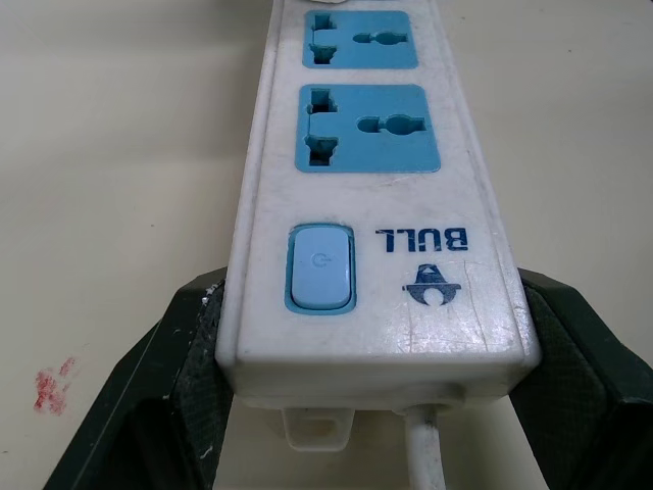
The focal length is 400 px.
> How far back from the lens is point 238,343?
6.8 centimetres.
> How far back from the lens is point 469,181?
8.7 centimetres.
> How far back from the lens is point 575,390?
6.2 centimetres.
